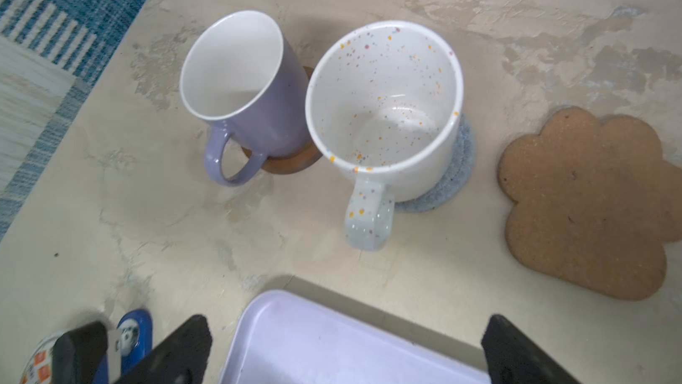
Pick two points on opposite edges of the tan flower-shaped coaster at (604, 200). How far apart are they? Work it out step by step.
Physical size ≈ 12.1 cm
Edge pixels: (568, 281), (625, 116)
Apparent size = √((625 - 568)² + (281 - 116)²) = 175 px
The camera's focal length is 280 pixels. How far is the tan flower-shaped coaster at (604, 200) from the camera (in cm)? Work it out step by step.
Distance = focal length · physical size / apparent size = 280 · 12.1 / 175 = 19.4 cm
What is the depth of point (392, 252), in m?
0.230
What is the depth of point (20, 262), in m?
0.343
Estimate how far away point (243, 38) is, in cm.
23.6
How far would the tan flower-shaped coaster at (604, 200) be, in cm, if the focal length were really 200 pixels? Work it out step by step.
Distance = focal length · physical size / apparent size = 200 · 12.1 / 175 = 13.8 cm
